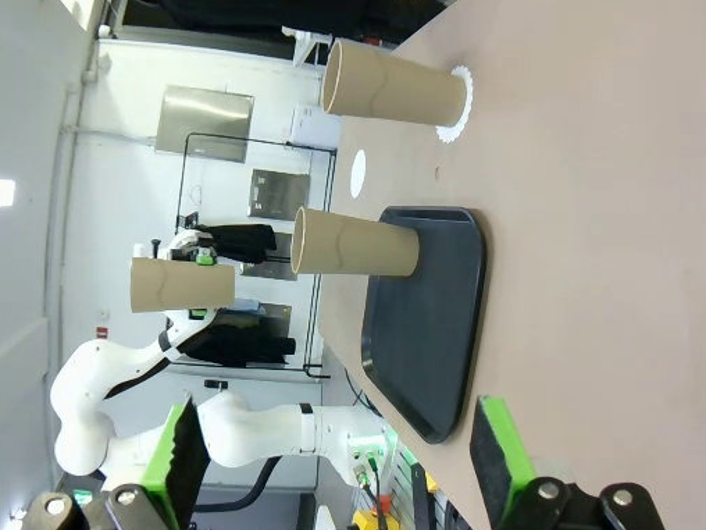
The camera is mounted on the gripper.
Prompt: Which has more distance from the camera: the point at x=571, y=303 or the point at x=25, y=27?
Response: the point at x=25, y=27

Prompt: Does the point at x=330, y=7 fall at a range of less than 3.3 m from the camera? Return a boolean.
Response: true

Prompt: What's the range from the camera to the point at x=36, y=45?
Response: 2.63 m

Prompt: In the actual world, the point at x=21, y=22 is how far from the point at x=25, y=27?
Response: 0.07 m

Prompt: Is the point at x=291, y=470 further away from the camera than the point at x=21, y=22? Return a boolean.
Response: true

